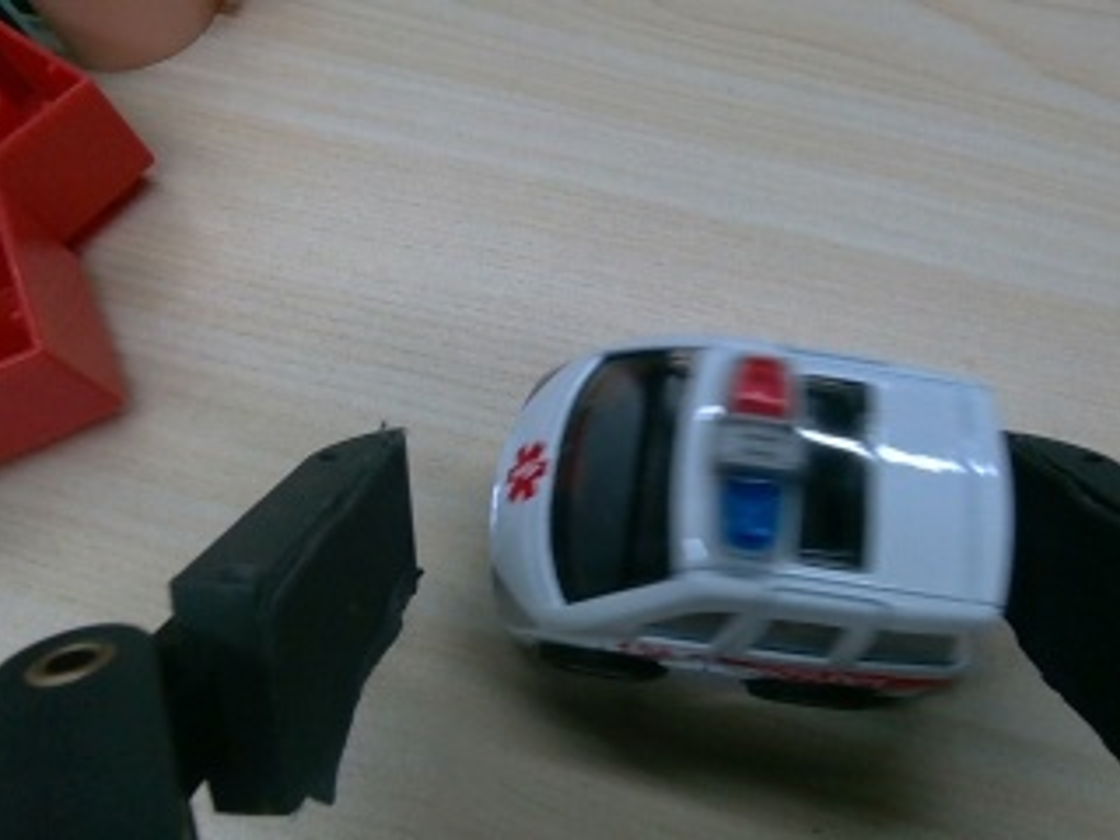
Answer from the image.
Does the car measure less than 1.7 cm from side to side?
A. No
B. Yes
A
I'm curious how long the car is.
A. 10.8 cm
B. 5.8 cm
B
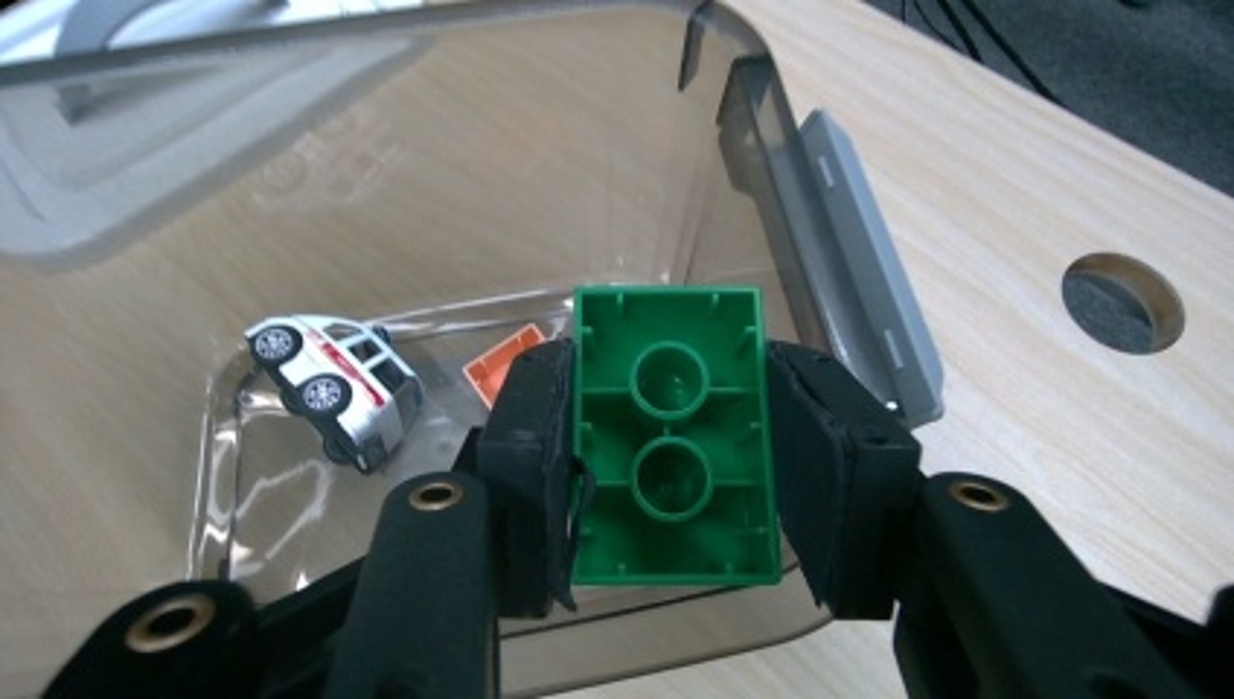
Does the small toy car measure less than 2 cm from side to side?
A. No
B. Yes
A
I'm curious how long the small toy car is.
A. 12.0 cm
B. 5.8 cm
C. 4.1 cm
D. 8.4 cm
B
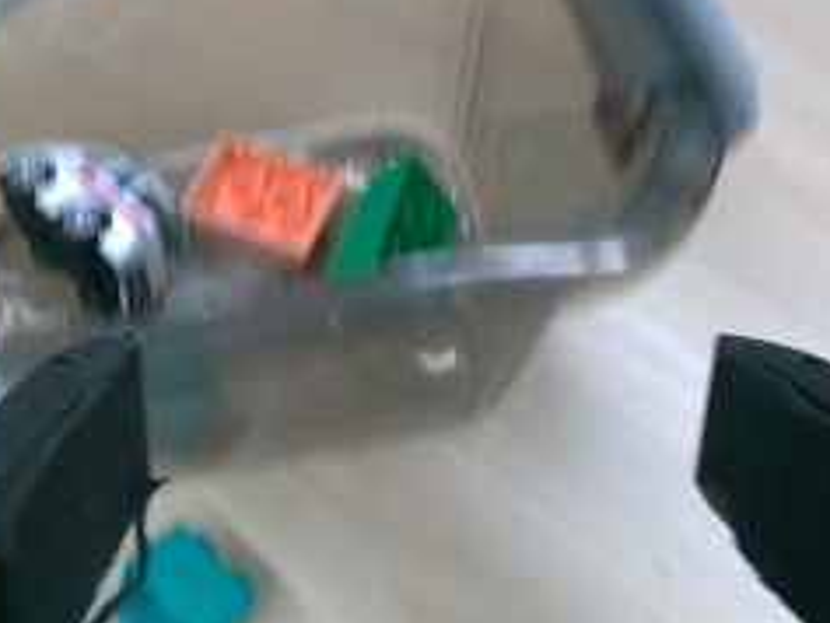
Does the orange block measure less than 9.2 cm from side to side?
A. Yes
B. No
A
